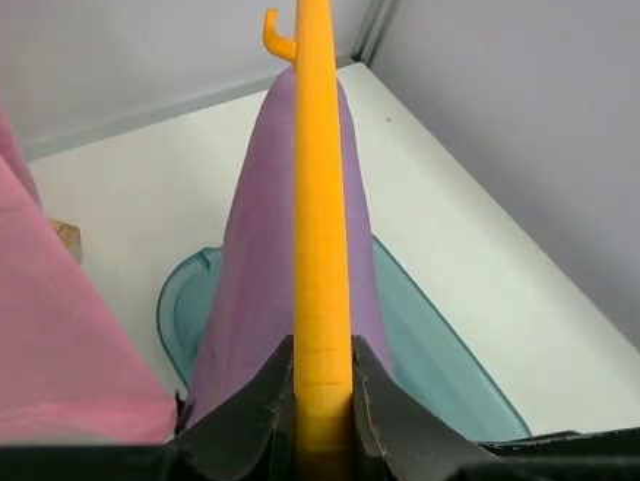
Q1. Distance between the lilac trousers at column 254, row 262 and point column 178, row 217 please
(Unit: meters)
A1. ~0.479 m

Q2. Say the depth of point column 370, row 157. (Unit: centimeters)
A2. ~81.0 cm

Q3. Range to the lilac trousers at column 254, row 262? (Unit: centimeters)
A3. ~20.8 cm

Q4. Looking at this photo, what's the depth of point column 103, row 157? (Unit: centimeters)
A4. ~68.8 cm

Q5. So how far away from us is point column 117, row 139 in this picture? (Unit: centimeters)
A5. ~71.0 cm

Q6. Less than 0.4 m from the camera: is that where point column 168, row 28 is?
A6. No

